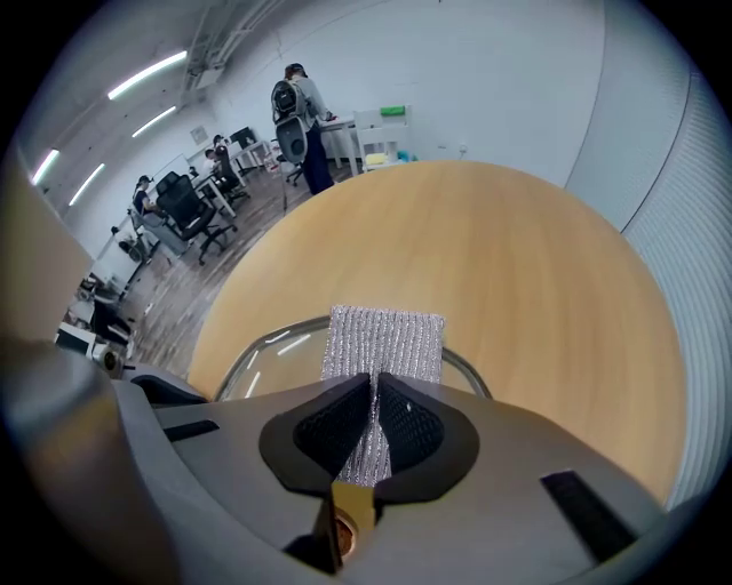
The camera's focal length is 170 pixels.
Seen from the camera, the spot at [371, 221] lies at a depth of 27.1 centimetres.
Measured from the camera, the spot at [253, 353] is 17.0 centimetres away.
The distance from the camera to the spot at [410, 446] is 6.6 centimetres.
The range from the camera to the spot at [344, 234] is 26.1 centimetres.
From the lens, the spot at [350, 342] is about 13.1 centimetres away.
